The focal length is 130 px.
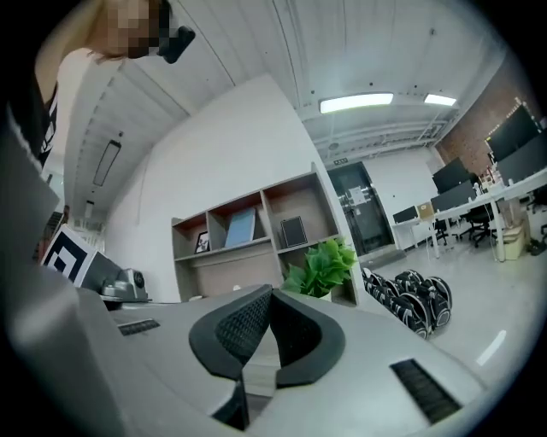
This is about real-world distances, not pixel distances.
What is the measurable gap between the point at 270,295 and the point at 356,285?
0.588 meters

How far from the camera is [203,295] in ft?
2.232

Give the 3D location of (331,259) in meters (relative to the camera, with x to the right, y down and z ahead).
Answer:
(0.185, 0.132, 0.380)

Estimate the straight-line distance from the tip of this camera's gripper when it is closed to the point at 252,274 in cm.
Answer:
58.4

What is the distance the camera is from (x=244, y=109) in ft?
2.987

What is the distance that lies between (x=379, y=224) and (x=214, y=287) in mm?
3490

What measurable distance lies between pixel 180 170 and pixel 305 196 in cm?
111.3

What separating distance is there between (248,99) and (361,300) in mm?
1625

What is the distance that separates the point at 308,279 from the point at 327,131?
2.711 metres

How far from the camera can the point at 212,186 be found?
0.820 m

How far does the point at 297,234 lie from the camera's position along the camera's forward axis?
1.707ft

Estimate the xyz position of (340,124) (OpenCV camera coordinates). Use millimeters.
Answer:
(1300, -1811, 2001)

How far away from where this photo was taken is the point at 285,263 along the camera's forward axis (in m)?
0.543

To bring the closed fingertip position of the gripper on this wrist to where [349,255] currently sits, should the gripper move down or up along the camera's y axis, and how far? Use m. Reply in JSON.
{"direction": "down", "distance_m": 0.062}

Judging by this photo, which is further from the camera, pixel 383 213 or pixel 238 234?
pixel 383 213

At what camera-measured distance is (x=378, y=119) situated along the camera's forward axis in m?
1.839

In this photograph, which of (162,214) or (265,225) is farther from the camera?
(162,214)

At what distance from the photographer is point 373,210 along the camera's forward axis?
2.693 metres

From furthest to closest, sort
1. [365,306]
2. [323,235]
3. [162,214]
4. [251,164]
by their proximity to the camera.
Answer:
[162,214]
[251,164]
[323,235]
[365,306]

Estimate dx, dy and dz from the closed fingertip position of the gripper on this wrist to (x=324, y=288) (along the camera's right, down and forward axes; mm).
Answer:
(158, 155, 232)

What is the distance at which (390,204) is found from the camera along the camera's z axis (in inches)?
100.31

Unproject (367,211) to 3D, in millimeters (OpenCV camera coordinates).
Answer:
(2294, -160, 2747)

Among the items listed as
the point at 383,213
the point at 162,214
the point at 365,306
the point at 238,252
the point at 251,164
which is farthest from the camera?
the point at 383,213

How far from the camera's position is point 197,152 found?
96.4cm

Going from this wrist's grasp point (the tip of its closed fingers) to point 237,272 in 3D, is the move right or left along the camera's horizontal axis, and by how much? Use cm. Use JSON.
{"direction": "left", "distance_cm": 18.7}

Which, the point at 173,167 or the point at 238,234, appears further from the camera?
the point at 173,167

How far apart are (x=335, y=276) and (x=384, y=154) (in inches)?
170.33
